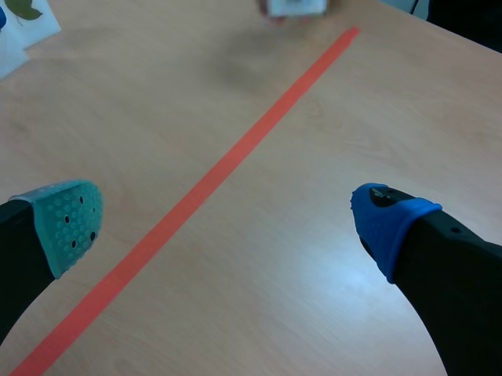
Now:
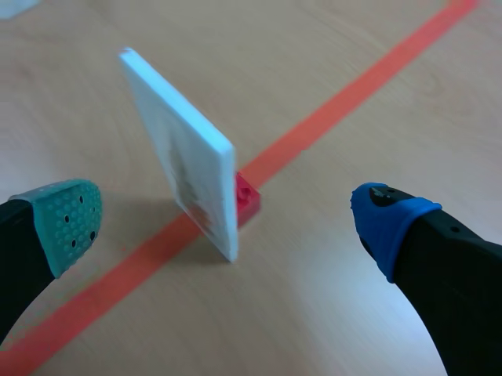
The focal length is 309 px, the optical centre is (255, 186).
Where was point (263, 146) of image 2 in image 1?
[212, 163]
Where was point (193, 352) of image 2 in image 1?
[189, 296]
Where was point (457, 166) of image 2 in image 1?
[333, 162]
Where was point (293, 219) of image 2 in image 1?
[239, 208]
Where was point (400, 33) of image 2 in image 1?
[295, 74]
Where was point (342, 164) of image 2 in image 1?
[265, 169]
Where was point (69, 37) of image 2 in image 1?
[48, 96]
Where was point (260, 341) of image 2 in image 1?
[229, 282]
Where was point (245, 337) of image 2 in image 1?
[219, 281]
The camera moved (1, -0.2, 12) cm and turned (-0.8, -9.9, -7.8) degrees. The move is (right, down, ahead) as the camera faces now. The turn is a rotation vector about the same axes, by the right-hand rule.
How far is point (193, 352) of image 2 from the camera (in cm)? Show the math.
Same point in image 1: (189, 296)
Lens distortion: small
Without the rotation = (189, 296) rotated by (0.8, 9.9, 7.8) degrees = (230, 282)
Shift in y = 282 - 352 = -70 px
Pixels from centre = 282 - 186 = 96 px
Depth = (focal length * move down - pixels from centre * move ahead) / shift = (309 * (-0.2) - 96 * 12) / (-70) = (-61.8 - 1152) / (-70) = -1213.8 / (-70) = 17.3 cm
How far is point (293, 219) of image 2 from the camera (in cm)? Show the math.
Same point in image 1: (239, 208)
Lens distortion: small
Without the rotation = (239, 208) rotated by (0.8, 9.9, 7.8) degrees = (290, 205)
Shift in y = 205 - 219 = -14 px
Pixels from centre = 205 - 186 = 19 px
Depth = (focal length * move down - pixels from centre * move ahead) / shift = (309 * (-0.2) - 19 * 12) / (-14) = (-61.8 - 228) / (-14) = -289.8 / (-14) = 20.7 cm
